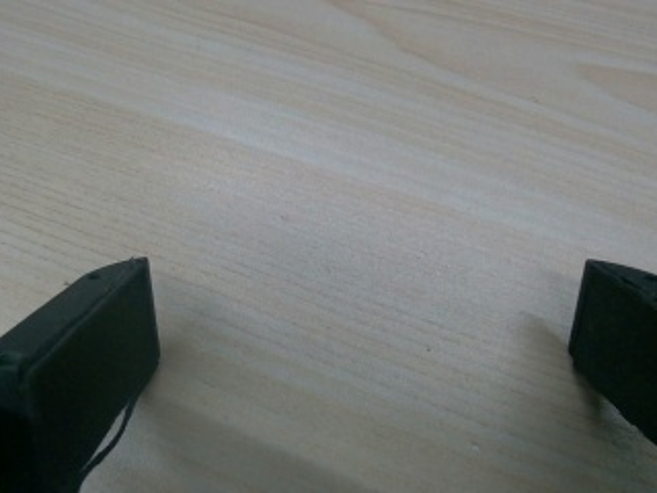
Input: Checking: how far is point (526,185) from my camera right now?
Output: 5 inches from the camera.
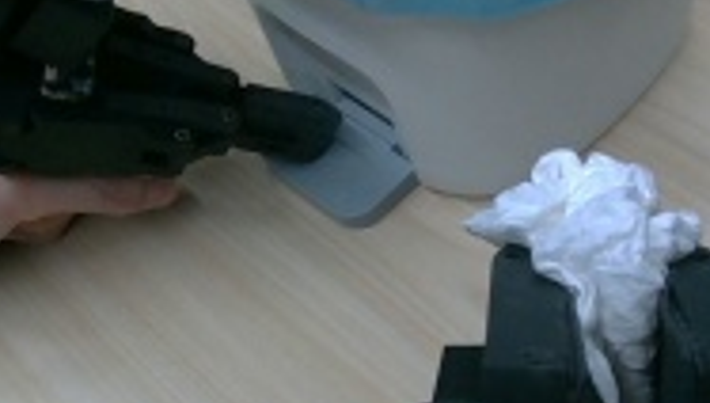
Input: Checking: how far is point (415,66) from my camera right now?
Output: 11 inches from the camera.
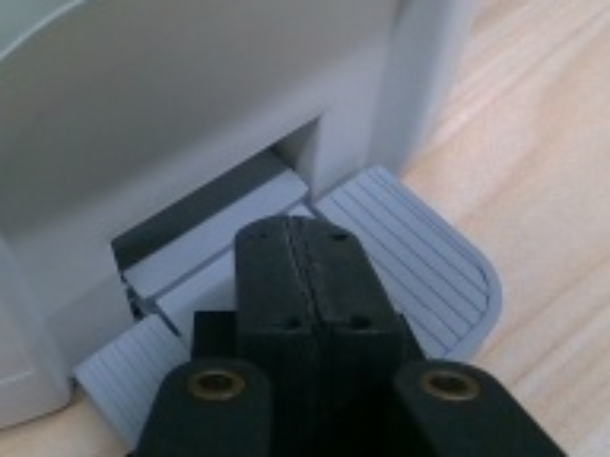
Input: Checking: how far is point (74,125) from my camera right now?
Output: 3 inches from the camera.
